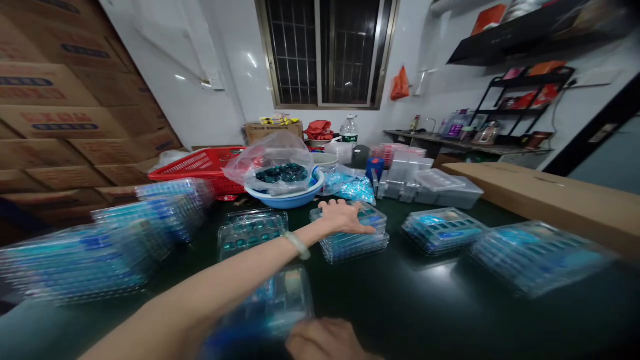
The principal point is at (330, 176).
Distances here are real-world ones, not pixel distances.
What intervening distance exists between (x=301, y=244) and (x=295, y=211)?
1.401 ft

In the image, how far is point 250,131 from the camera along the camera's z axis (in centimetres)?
119.4

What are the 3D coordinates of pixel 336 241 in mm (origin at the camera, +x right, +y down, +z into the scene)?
(12, 175, 319)

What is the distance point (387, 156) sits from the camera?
2.813 feet

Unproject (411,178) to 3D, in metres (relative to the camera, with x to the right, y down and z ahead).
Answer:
(0.290, 0.007, 0.566)

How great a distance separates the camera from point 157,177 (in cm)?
53.2

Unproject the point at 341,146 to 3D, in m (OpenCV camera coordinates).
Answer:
(0.069, -0.253, 0.990)

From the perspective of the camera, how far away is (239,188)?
2.232ft

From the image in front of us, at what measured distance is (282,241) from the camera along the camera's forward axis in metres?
0.222

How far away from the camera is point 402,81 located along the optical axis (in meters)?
1.931

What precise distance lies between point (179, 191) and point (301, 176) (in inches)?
14.08

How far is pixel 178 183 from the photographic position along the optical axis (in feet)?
1.560

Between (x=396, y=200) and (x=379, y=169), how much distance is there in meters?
0.191

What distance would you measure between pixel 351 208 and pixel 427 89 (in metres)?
2.440

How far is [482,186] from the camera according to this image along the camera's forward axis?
62.7 centimetres

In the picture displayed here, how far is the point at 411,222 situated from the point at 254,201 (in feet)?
1.799

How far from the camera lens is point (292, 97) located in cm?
207.1
